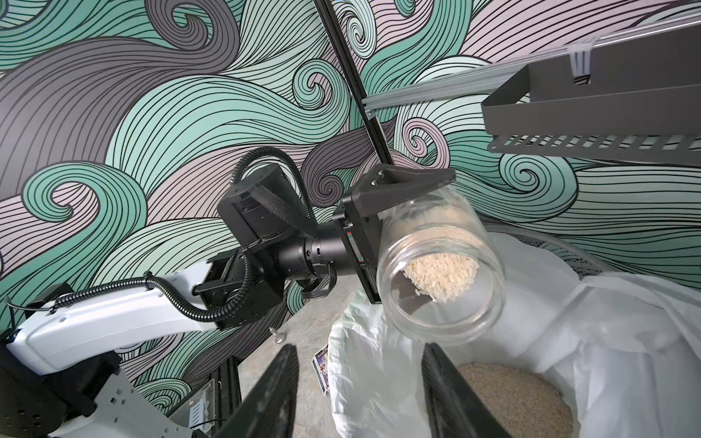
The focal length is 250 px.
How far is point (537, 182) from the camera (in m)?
0.481
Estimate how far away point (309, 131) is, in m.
0.733
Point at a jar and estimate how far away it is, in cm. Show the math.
Location: (434, 224)
Edge pixels: (379, 294), (493, 249)
Apparent size = √((493 - 379)² + (294 - 249)²) = 123 px
Actual size ≈ 7.9 cm
Depth = focal length × actual size / apparent size = 250 × 7.9 / 123 = 16.1 cm
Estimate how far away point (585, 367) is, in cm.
21.1
